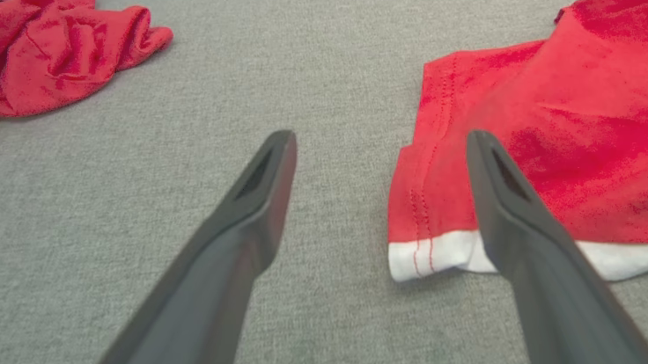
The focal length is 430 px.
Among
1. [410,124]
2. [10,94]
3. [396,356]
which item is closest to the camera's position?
[396,356]

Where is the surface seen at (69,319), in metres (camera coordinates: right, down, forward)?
(-0.097, 0.052, 0.177)

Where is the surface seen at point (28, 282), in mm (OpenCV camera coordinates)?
(-120, 40, 189)

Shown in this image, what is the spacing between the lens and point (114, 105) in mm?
255

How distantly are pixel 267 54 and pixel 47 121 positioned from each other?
0.131 metres

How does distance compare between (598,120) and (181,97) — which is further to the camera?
(181,97)

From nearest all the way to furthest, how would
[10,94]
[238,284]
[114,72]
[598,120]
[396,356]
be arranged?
[238,284]
[396,356]
[598,120]
[10,94]
[114,72]

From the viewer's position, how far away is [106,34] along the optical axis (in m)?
0.272

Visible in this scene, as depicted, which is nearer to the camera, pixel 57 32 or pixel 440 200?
pixel 440 200

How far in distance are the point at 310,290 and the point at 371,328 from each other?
27 mm

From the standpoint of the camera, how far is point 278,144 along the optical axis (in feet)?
0.325

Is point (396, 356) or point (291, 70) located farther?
point (291, 70)

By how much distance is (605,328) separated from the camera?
6.1 centimetres

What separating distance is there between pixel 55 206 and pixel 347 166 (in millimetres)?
137

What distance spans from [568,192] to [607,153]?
0.025 meters

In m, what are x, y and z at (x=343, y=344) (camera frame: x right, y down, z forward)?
(0.007, 0.057, 0.162)

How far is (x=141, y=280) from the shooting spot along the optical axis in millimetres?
183

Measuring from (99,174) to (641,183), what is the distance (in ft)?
0.811

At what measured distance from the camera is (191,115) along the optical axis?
24.0 cm

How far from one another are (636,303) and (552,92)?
3.69 inches

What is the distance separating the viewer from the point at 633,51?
201mm

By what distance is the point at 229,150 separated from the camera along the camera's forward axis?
0.220 meters

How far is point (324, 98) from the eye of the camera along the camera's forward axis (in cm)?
23.8
